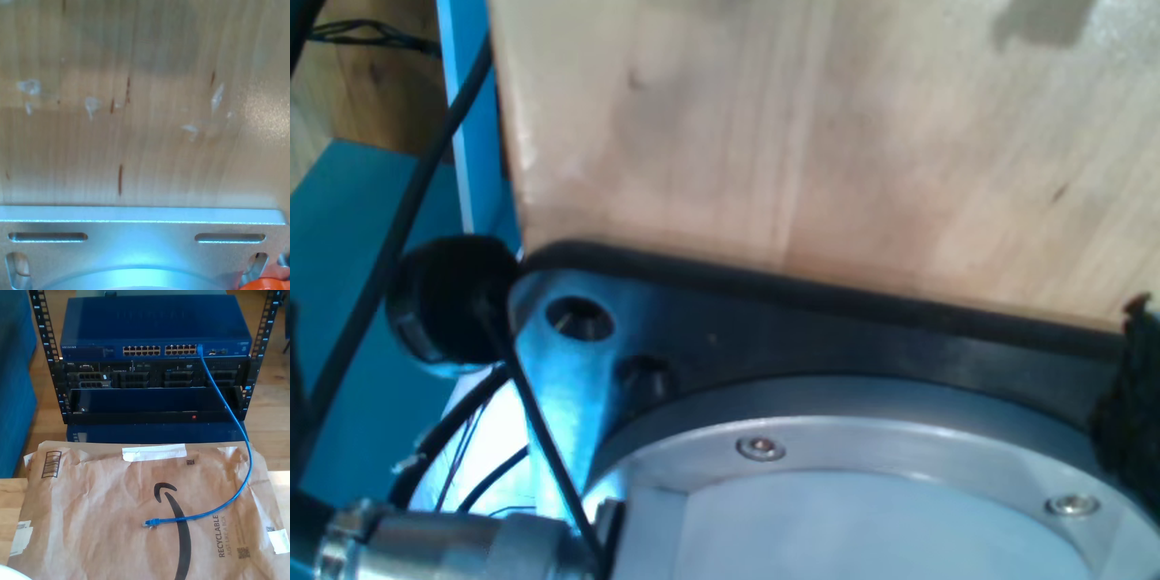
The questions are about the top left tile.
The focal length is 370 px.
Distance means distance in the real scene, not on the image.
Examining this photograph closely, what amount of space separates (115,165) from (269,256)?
83mm

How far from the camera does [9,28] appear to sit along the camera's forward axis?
10.3 cm

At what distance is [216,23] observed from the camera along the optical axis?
4.15 inches

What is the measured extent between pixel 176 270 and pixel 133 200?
43mm

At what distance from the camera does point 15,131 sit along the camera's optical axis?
0.401 ft

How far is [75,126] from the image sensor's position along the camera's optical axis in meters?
0.122

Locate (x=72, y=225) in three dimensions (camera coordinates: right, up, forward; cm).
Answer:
(-2.8, -3.1, 14.2)

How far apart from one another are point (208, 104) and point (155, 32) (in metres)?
0.030

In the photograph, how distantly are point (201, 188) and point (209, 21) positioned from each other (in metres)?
0.064

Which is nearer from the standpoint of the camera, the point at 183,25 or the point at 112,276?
the point at 183,25

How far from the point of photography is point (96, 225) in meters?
0.143

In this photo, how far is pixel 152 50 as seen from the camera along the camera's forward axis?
109 millimetres

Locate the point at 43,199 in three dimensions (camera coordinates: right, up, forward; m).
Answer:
(-0.038, -0.021, 0.140)

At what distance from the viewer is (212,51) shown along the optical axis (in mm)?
110

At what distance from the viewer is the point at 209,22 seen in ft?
0.345

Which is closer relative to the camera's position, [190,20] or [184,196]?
[190,20]

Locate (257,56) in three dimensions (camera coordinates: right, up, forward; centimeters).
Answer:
(3.4, 2.7, 11.2)

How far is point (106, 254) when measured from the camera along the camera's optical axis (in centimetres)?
15.4

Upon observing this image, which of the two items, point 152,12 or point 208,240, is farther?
point 208,240

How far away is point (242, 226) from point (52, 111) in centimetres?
8.7

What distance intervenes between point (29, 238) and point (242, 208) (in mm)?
86
